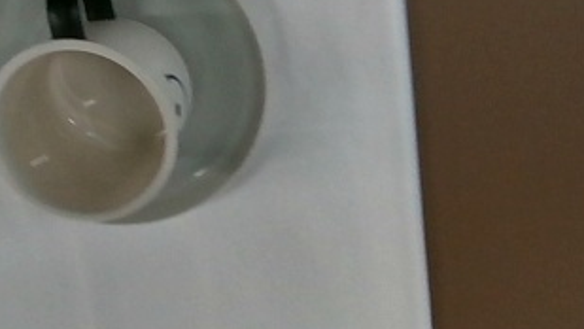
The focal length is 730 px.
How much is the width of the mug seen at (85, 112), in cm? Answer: about 8.7 cm
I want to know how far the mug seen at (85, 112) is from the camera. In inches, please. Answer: about 17.8 in
